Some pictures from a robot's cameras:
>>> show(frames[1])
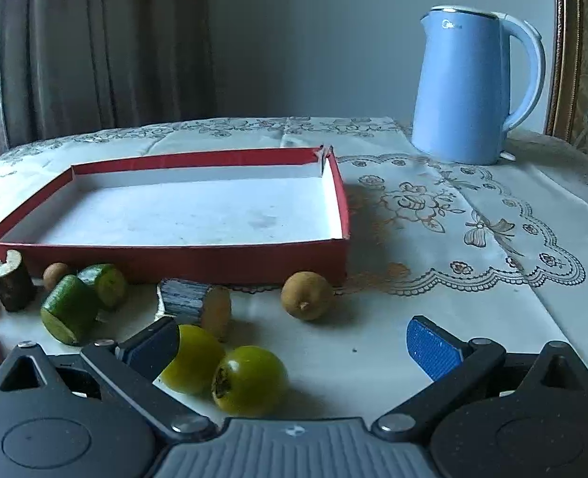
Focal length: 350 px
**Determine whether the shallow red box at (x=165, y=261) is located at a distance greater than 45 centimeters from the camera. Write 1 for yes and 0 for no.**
0

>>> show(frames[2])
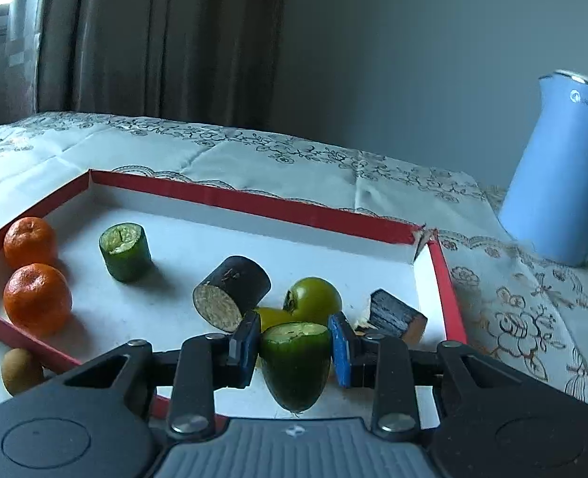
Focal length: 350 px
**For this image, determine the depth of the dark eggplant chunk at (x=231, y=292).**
About 18.8 centimeters

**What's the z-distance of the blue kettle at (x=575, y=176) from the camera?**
About 31.0 centimeters

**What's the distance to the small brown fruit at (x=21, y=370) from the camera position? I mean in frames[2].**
About 12.4 centimeters

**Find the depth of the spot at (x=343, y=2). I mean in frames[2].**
About 96.2 centimeters

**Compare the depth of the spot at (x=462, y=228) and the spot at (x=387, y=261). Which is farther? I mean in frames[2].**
The spot at (x=462, y=228)

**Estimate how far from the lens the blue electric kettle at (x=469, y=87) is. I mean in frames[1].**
About 41.0 centimeters

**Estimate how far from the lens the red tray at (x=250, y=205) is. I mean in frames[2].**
About 28.8 centimeters

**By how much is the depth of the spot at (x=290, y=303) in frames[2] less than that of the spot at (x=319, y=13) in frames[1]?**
81.0 centimeters

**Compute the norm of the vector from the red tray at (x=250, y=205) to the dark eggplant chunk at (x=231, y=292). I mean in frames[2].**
About 11.5 centimeters

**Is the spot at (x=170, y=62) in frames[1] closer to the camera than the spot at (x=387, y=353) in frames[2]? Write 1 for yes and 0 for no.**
0

